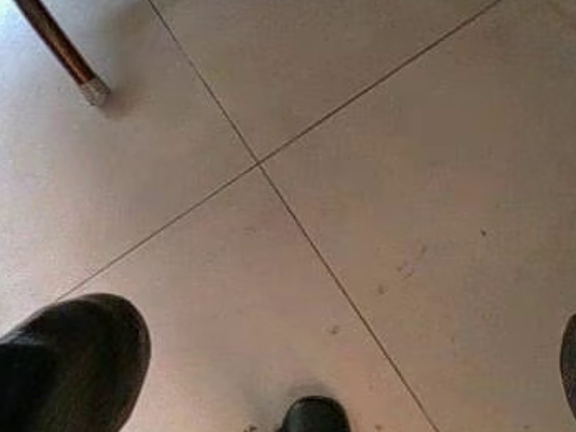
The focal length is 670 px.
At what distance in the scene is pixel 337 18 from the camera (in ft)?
2.265

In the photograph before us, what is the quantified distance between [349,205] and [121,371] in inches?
23.26

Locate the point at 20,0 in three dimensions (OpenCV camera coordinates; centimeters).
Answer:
(-23.1, -18.5, 59.0)

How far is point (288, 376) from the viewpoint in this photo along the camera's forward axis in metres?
0.654

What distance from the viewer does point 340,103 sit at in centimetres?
68.1

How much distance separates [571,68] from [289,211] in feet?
1.044

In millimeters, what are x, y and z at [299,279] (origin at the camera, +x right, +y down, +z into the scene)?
(12, 65, 669)

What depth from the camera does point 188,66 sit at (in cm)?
70.2

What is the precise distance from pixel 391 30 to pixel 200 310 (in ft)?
1.129

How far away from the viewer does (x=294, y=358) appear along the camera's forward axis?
0.656m

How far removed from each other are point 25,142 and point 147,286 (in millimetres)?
201

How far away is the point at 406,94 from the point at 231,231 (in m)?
0.224

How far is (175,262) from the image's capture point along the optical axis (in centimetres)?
68.8

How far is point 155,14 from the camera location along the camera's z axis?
718mm

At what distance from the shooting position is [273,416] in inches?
25.55

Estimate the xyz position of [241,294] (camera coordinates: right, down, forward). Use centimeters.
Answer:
(-4.7, 8.1, 67.3)

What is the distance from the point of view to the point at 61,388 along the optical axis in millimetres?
70

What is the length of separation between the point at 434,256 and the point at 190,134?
0.908 feet
